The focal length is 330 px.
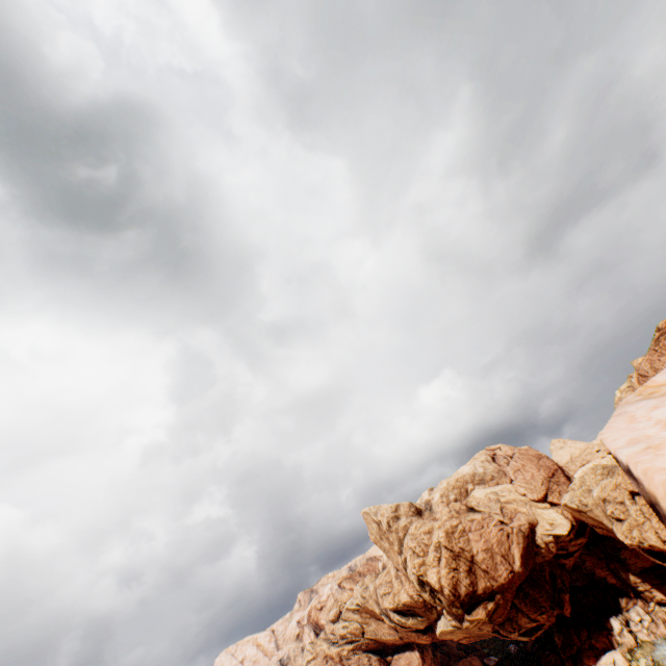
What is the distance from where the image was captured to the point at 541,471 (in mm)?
73688

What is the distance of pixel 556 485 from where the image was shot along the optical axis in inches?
2800

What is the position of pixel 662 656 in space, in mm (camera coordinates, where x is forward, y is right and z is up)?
(57656, 57026, -55945)

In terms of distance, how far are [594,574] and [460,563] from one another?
36048mm

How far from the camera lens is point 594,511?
183 feet

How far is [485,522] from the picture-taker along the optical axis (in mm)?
65188

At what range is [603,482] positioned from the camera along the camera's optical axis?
5656 cm

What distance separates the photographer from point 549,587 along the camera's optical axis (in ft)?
212

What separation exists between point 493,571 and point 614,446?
7081 centimetres

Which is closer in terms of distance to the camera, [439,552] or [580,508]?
[580,508]

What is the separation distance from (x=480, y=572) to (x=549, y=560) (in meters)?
17.8

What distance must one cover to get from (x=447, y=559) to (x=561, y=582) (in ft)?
80.2

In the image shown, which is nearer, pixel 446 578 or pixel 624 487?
pixel 624 487

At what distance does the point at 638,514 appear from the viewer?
46.2 meters

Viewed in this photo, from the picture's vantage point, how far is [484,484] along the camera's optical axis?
79.9 meters

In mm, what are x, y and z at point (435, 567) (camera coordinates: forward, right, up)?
(62406, 19209, -43977)

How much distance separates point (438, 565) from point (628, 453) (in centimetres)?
7138

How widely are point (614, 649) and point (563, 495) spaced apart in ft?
86.5

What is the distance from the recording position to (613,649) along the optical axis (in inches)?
2414

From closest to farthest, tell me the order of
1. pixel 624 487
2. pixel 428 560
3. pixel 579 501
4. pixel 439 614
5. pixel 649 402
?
pixel 649 402 → pixel 624 487 → pixel 579 501 → pixel 428 560 → pixel 439 614

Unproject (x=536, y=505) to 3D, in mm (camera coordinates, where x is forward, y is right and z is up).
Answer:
(69625, 42537, -36009)

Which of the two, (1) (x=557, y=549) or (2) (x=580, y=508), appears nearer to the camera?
(2) (x=580, y=508)

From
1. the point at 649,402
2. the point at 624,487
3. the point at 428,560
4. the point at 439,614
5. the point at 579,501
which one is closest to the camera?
the point at 649,402
